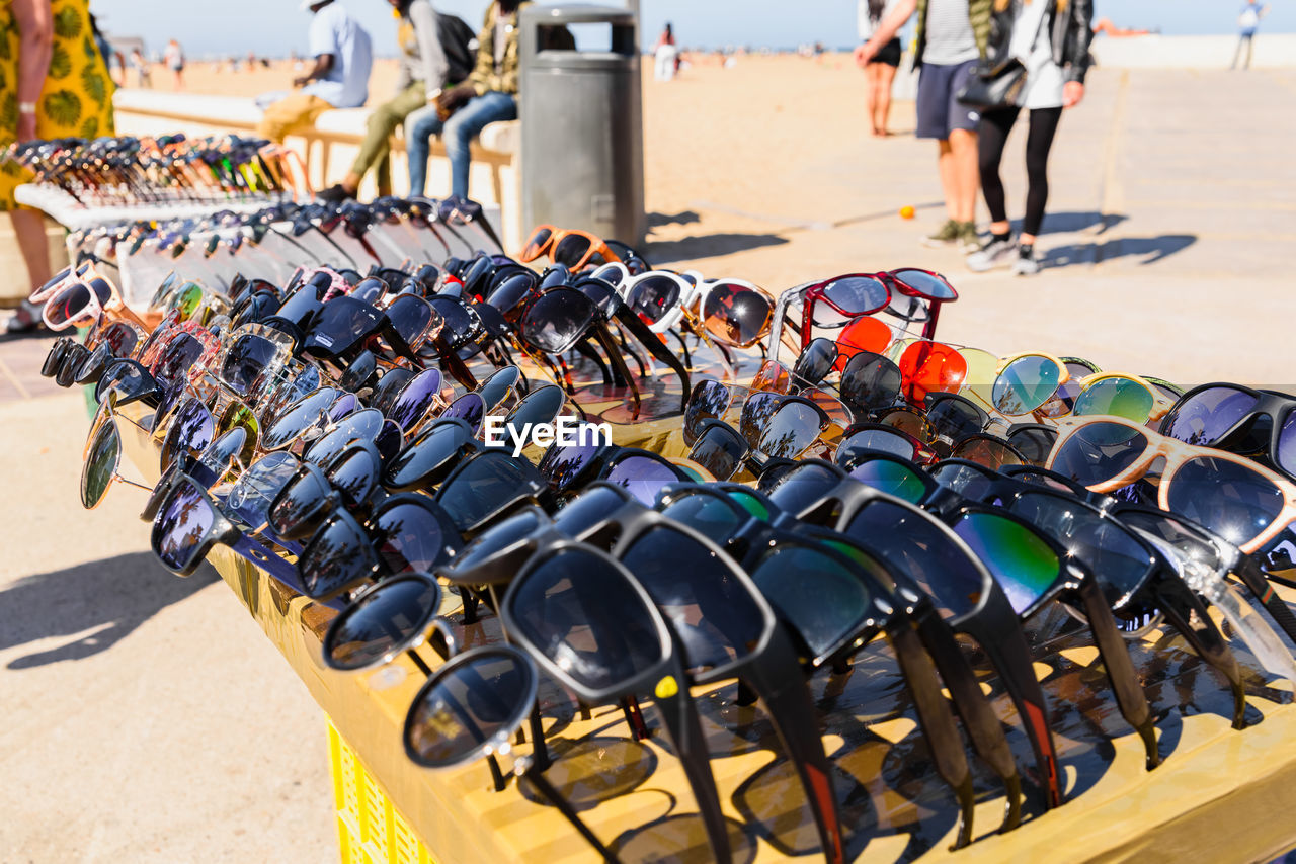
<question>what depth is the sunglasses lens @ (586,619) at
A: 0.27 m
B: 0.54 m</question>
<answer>B</answer>
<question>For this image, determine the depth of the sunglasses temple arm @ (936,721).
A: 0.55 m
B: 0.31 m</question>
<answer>A</answer>
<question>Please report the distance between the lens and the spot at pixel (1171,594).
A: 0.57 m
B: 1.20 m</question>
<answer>A</answer>
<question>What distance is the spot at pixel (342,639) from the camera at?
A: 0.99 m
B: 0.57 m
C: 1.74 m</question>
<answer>B</answer>
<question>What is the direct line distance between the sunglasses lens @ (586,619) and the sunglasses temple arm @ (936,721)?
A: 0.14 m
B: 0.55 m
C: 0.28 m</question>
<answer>A</answer>
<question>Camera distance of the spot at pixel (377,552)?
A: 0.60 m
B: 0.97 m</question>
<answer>A</answer>
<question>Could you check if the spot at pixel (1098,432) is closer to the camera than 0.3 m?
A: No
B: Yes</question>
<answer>A</answer>
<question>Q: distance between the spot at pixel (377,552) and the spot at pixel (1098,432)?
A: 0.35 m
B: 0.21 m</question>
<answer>A</answer>
